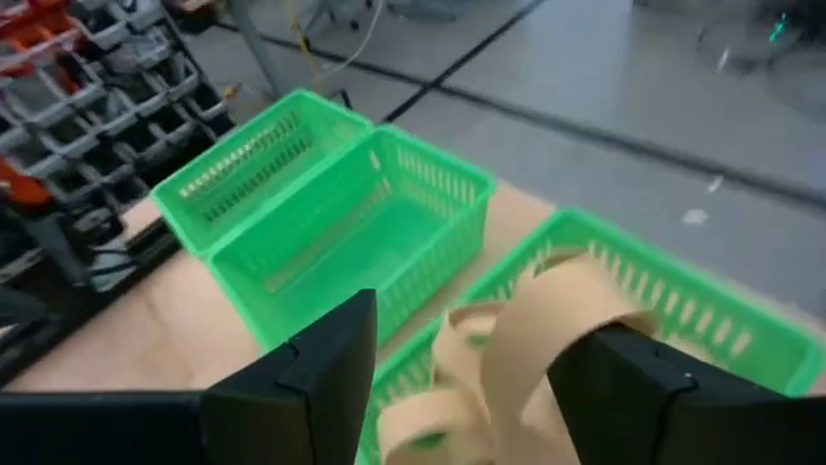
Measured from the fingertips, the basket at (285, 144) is 12.1 in away.
